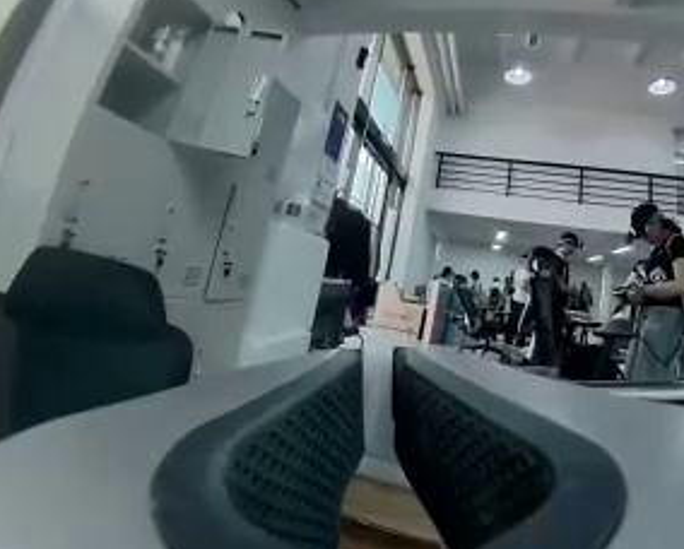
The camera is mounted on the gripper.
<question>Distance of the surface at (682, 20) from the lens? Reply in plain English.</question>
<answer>The z-distance from the camera to the surface at (682, 20) is 118.2 centimetres.</answer>
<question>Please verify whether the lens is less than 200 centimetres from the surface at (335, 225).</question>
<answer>no</answer>
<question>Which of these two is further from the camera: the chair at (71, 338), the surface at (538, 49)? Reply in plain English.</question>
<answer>Of the two, the chair at (71, 338) and the surface at (538, 49), the farther is the surface at (538, 49).</answer>
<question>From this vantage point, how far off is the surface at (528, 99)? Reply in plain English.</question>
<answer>Looking through the camera, the surface at (528, 99) is about 541.5 centimetres away.</answer>
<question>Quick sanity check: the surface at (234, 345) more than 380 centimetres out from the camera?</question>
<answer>no</answer>
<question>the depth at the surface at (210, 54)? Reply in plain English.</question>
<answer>The z-distance from the camera to the surface at (210, 54) is 99.9 centimetres.</answer>
